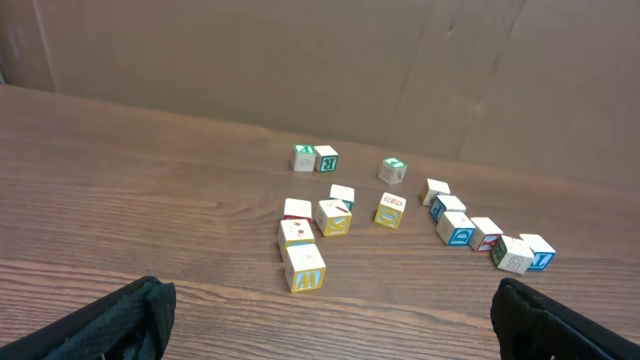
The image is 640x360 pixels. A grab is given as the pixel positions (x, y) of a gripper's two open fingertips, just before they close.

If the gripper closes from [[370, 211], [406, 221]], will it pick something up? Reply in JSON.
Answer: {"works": true}

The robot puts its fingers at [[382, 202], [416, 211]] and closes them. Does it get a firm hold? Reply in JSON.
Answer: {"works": false, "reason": "slips"}

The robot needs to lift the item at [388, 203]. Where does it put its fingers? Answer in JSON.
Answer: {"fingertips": [[369, 209], [407, 221]]}

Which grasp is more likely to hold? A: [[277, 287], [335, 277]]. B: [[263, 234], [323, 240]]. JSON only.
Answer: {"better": "B", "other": "off_balance"}

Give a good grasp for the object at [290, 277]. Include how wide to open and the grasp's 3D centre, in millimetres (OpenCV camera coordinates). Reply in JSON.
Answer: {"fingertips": [[260, 249], [325, 248]], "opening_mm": 68, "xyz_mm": [-28, 70, 336]}

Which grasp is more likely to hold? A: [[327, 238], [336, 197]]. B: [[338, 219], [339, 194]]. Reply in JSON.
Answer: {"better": "A", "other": "finger_hits_object"}

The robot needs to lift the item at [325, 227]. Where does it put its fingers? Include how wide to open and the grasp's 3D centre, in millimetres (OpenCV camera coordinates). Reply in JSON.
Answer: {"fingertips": [[310, 210], [357, 222]], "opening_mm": 60, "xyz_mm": [15, 43, 397]}

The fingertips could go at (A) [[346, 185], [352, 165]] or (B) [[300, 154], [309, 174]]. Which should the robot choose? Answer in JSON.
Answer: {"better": "B", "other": "misses"}

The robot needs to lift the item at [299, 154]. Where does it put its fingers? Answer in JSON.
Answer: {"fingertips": [[286, 164], [338, 164]]}

